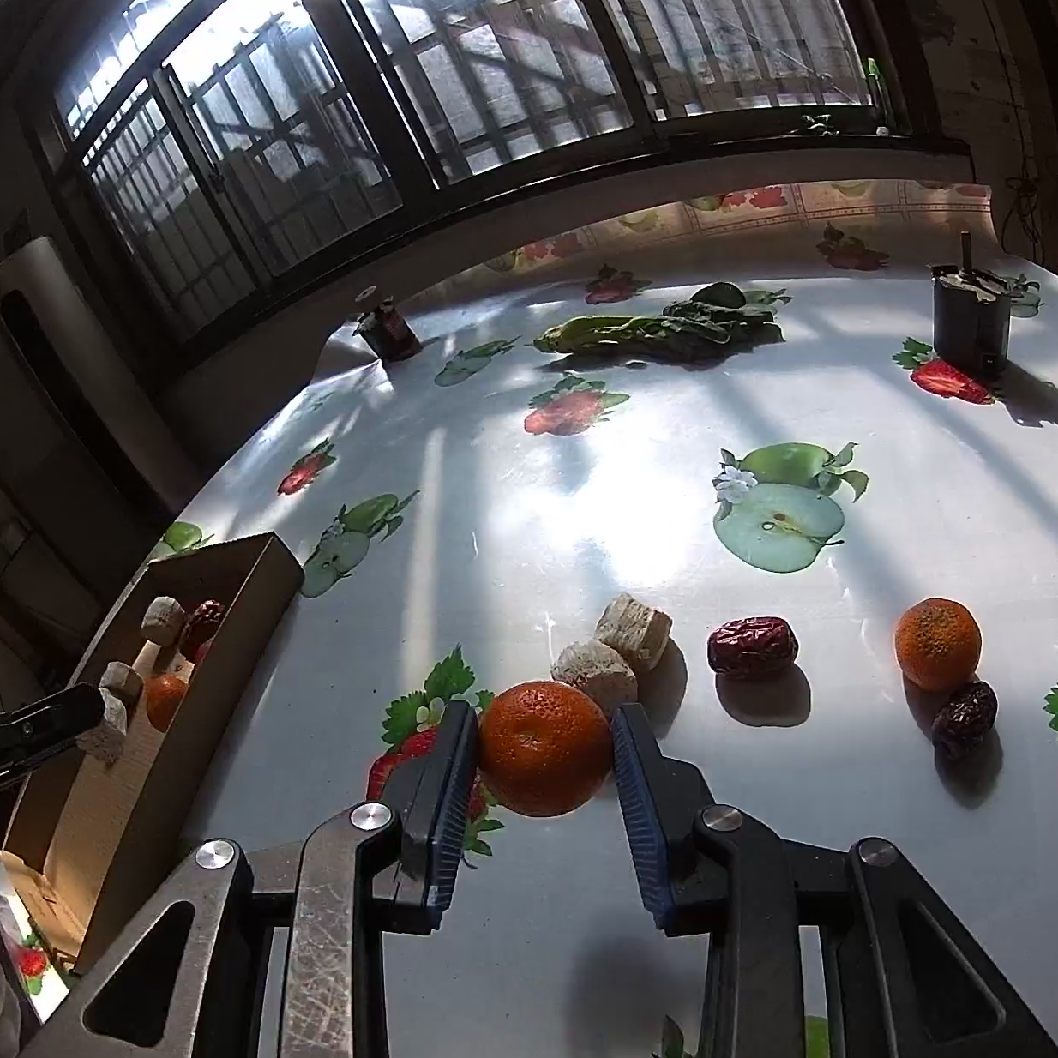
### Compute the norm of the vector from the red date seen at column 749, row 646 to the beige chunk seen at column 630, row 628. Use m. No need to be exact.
0.04 m

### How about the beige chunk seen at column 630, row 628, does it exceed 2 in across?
no

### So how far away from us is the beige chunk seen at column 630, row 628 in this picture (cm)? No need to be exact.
18 cm

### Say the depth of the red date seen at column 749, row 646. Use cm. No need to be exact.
17 cm

